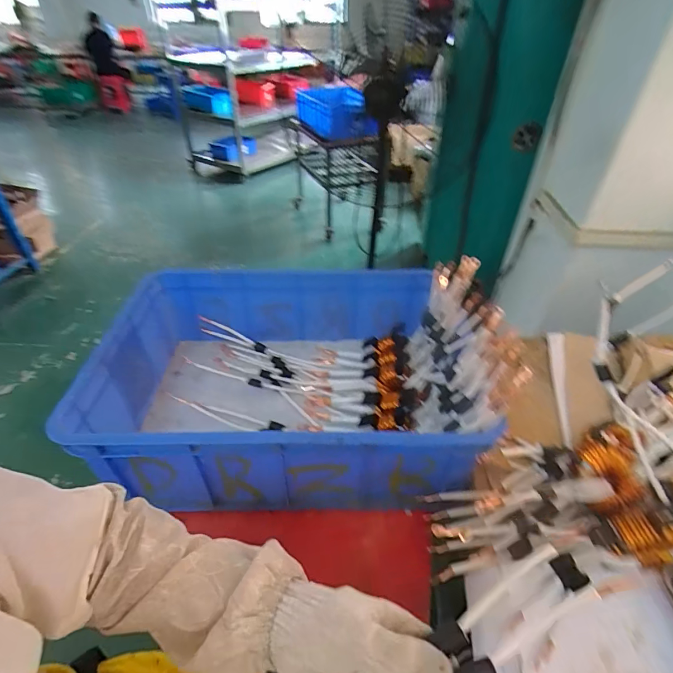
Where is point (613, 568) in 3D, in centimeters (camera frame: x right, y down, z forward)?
(34.5, 28.9, 48.7)

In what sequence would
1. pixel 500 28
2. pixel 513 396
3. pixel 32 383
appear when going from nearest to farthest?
pixel 513 396 < pixel 500 28 < pixel 32 383

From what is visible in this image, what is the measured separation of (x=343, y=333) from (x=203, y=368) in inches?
12.44

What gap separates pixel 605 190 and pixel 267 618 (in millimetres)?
1538

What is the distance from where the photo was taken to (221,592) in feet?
0.991

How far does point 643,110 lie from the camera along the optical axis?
1.098 metres

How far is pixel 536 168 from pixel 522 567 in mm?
1707

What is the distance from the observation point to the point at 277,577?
301 millimetres

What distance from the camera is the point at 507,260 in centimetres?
169.2

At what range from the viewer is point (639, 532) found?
1.512 ft

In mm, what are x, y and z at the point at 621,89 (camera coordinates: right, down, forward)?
(973, -846, 1336)

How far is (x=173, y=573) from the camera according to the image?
0.312 meters

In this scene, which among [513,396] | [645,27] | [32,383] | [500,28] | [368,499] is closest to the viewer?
[368,499]

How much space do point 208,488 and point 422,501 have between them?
319 millimetres

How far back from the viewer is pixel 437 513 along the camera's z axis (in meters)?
0.585

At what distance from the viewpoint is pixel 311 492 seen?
1.999 ft

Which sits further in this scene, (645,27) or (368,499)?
(645,27)

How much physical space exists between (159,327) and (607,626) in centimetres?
88.0

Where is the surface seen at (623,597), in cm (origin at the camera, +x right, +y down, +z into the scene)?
(33.6, 30.6, 45.8)

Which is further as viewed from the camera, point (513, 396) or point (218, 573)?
point (513, 396)

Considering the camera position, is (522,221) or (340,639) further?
(522,221)

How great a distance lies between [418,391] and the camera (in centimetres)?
68.1

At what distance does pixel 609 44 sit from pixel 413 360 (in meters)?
1.328
